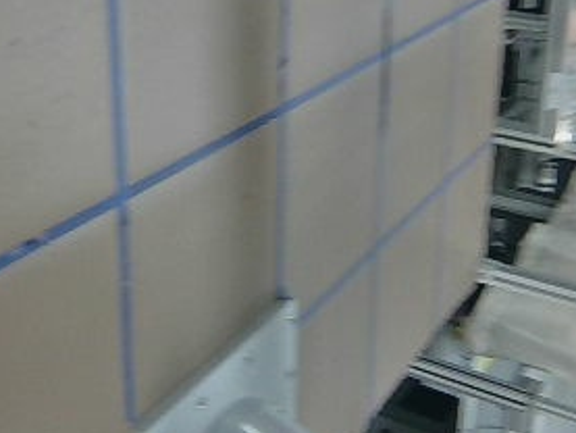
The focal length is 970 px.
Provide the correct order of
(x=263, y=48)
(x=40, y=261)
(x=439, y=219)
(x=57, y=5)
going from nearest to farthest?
(x=57, y=5) → (x=40, y=261) → (x=263, y=48) → (x=439, y=219)

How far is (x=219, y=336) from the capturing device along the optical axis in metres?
0.894

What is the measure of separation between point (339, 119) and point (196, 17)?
295mm

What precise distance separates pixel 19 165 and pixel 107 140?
0.305 feet

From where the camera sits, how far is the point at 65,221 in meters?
0.658

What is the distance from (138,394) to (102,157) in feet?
0.713

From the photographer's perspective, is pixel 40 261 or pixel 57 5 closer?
pixel 57 5

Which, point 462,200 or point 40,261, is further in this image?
point 462,200

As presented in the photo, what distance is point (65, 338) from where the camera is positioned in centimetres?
70.1

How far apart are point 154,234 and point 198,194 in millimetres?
61

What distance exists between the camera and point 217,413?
851 mm

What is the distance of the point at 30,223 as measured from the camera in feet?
2.053

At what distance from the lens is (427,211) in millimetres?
1276

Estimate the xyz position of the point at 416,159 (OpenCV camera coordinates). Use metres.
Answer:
(0.156, -0.071, 1.198)

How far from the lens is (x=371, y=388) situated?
129.1 cm

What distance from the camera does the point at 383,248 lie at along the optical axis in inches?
46.72

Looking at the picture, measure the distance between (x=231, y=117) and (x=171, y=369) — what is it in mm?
218

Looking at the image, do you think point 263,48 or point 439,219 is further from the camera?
point 439,219

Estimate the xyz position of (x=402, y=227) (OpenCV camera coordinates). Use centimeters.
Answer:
(14.0, 1.3, 121.7)

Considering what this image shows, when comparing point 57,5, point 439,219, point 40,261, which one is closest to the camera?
point 57,5

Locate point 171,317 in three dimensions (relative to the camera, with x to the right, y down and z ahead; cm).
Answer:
(-9.5, 8.2, 79.8)

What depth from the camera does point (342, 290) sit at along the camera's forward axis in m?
1.097

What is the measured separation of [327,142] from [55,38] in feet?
1.418
